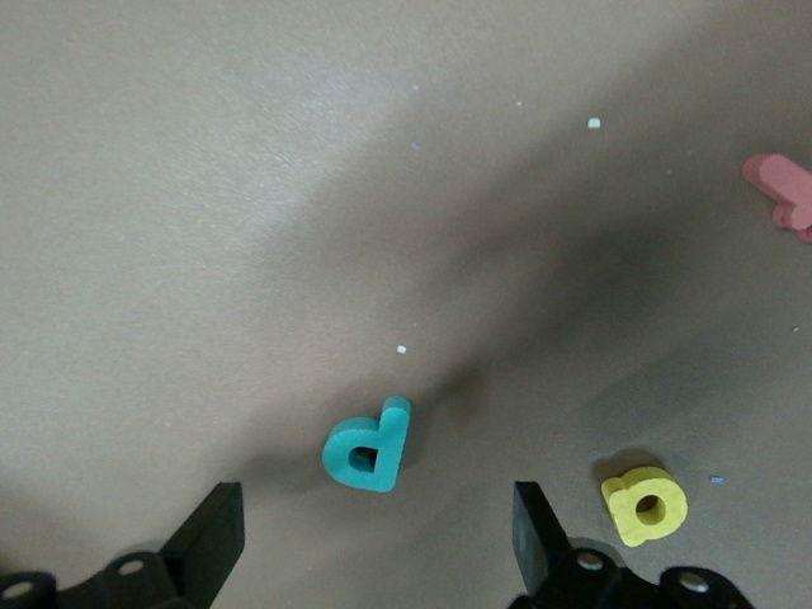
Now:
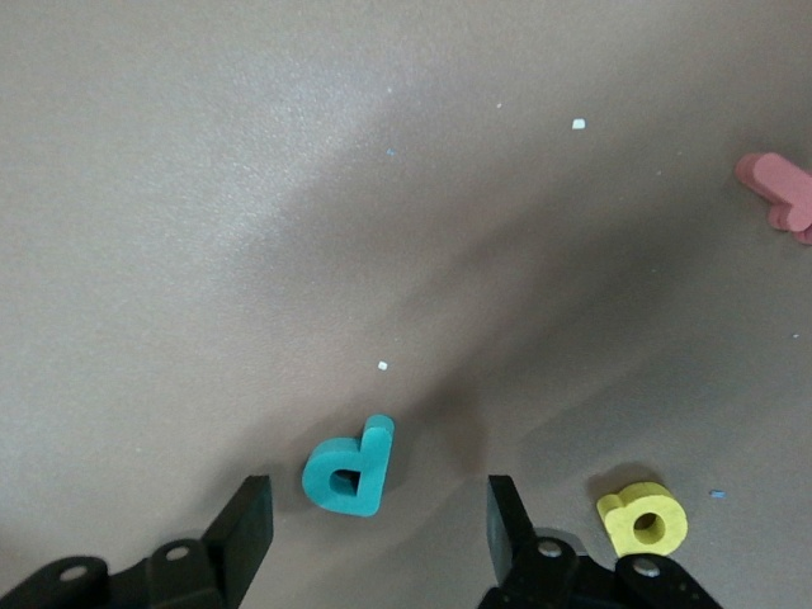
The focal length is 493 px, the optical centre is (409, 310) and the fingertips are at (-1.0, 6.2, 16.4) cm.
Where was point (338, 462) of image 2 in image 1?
[357, 440]
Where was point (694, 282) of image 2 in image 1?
[700, 276]
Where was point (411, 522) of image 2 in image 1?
[425, 498]
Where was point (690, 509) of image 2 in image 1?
[690, 493]
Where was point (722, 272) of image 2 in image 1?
[727, 267]
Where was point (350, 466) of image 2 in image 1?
[369, 444]
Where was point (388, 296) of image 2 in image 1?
[409, 283]
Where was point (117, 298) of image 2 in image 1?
[151, 279]
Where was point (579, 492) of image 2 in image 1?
[584, 475]
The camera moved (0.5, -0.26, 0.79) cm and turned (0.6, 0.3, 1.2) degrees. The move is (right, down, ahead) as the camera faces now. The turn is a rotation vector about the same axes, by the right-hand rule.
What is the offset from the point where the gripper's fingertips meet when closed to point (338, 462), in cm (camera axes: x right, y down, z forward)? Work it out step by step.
In image 1: (357, 440)
Lens distortion: small
With the camera's turn undone = (357, 440) rotated by (-0.6, -0.3, -1.2) degrees = (357, 447)
Parallax in x = 357 - 338 = 19 px
Pixels from centre = 357 - 409 = -52 px
Depth = (focal length * move right - pixels from centre * move ahead) / parallax = (493 * 0.5 - (-52) * 0.79) / 19 = (246.5 - (-41.08)) / 19 = 287.58 / 19 = 15.1 cm
Right of the camera = (x - centre x) * depth / focal length = (338 - 409) * 15.1 / 493 = -2.2 cm
Down from the camera = (y - centre y) * depth / focal length = (462 - 310) * 15.1 / 493 = 4.7 cm
Offset = (right, down, depth) - fingertips = (-2.2, 4.7, 15.1) - (-1.0, 6.2, 16.4) = (-1.2, -1.5, -1.3) cm
Would closing now pinch that exact spot? maybe
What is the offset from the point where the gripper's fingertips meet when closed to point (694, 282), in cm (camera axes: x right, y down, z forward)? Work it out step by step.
In image 1: (700, 276)
Lens distortion: small
With the camera's turn undone = (700, 276) rotated by (-0.6, -0.3, -1.2) degrees = (696, 275)
Parallax in y = 275 - 282 = -7 px, too small to triangulate
Depth ~ 14.5 cm
Right of the camera = (x - centre x) * depth / focal length = (694 - 409) * 14.5 / 493 = 8.4 cm
Down from the camera = (y - centre y) * depth / focal length = (282 - 310) * 14.5 / 493 = -0.8 cm
Offset = (right, down, depth) - fingertips = (8.4, -0.8, 14.5) - (-1.0, 6.2, 16.4) = (9.4, -7.0, -1.9) cm
Would closing now pinch that exact spot? no
